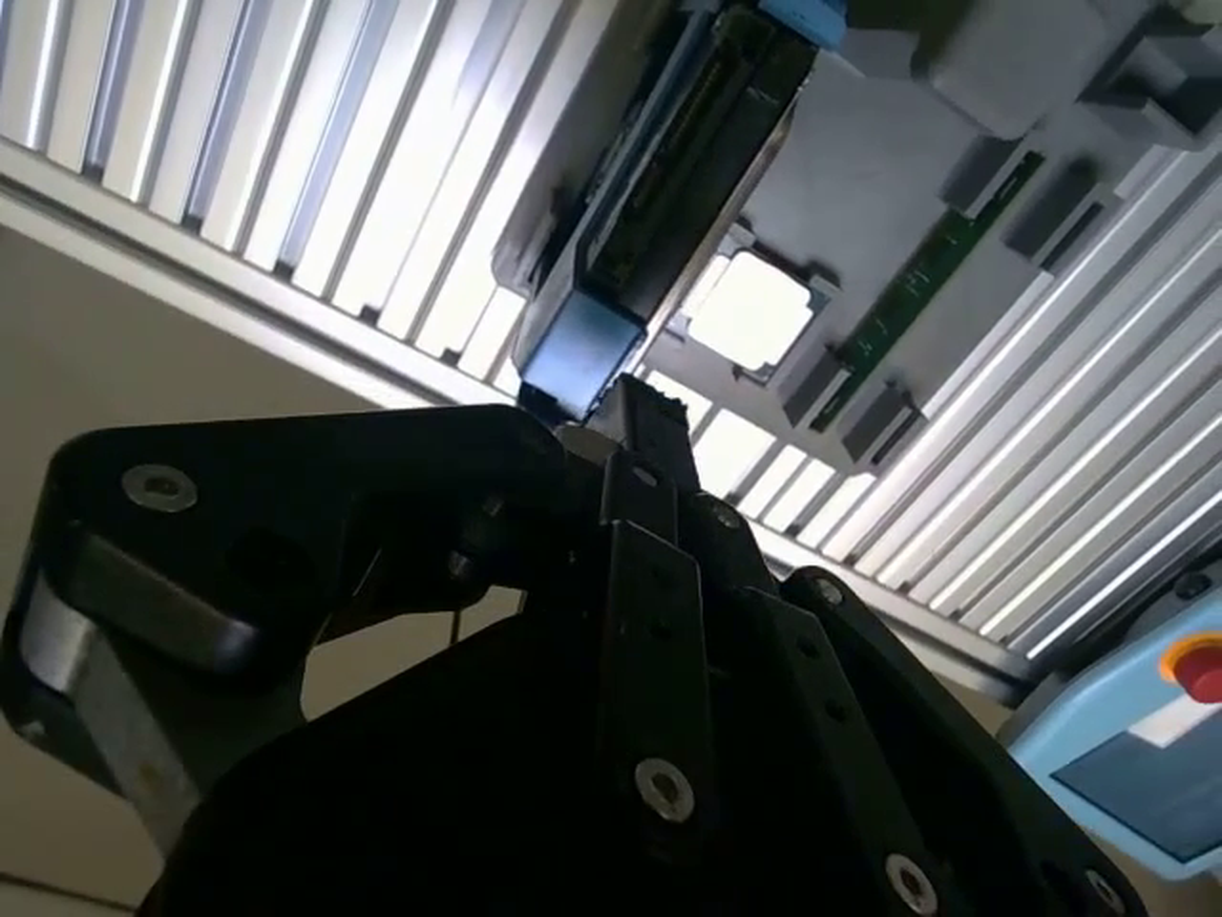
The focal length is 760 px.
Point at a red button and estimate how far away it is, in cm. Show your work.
Position in the image: (1198, 669)
Opposite edges: (1198, 648), (1198, 700)
Size in pixels = 700 - 648 = 52 px
Physical size ≈ 2.5 cm
Depth = focal length · physical size / size in pixels = 760 · 2.5 / 52 = 36.5 cm
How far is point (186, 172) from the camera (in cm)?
31.0
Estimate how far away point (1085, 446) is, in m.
0.37
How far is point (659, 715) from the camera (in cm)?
7.3
